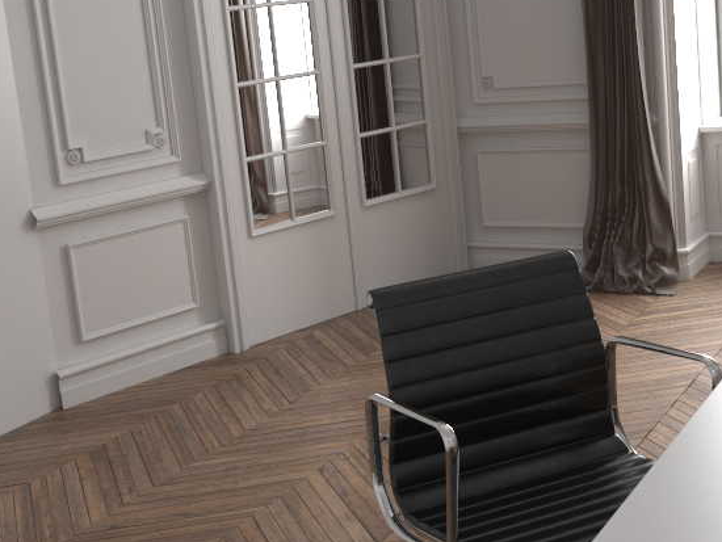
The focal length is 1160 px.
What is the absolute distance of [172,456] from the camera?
159 inches

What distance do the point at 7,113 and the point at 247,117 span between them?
1140 mm

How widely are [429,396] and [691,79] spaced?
12.5 ft

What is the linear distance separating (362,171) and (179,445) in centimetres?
195

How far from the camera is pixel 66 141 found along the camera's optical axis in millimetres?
4534

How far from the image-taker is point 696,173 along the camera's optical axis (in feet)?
18.9

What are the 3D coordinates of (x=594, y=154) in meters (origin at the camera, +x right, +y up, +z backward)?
(1.12, 0.56, -5.63)

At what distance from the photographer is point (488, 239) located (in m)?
6.18

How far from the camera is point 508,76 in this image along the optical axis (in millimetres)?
5888

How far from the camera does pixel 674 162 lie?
5.56 m

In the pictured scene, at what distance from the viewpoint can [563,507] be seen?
2.19m

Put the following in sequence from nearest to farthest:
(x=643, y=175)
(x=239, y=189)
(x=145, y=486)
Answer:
(x=145, y=486), (x=239, y=189), (x=643, y=175)

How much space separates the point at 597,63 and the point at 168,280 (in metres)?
2.27

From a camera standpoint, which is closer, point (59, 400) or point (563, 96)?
point (59, 400)

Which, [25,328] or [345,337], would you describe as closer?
[25,328]

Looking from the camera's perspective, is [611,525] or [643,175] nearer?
[611,525]

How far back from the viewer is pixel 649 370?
446 centimetres

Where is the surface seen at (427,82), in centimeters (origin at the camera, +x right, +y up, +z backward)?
(33, 95, -582)

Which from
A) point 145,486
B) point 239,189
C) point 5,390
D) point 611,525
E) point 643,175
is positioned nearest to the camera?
point 611,525

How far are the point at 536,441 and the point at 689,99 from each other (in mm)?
3614

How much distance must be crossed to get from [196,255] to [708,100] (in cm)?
271

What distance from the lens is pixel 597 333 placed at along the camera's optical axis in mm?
2456

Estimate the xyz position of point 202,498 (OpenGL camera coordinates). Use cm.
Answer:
(-50, -71, -368)
